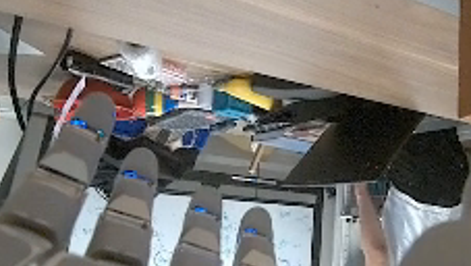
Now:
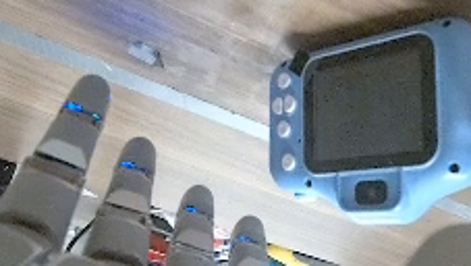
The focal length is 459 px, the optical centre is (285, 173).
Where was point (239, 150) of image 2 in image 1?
out of view
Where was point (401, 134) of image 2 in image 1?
out of view
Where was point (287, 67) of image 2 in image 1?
out of view
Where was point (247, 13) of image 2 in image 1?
out of view
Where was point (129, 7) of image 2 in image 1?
out of view
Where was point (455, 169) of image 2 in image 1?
out of view
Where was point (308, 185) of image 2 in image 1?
out of view
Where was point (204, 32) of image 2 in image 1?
out of view
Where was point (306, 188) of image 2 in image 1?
out of view
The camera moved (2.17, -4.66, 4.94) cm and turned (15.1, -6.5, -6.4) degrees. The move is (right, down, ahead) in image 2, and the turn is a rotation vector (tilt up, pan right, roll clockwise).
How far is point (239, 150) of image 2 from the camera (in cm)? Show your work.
In image 1: out of view, so can't triangulate
Depth by eye ≈ 29.8 cm
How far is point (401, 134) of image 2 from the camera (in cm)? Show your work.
In image 1: out of view, so can't triangulate
Depth by eye ≈ 14.8 cm
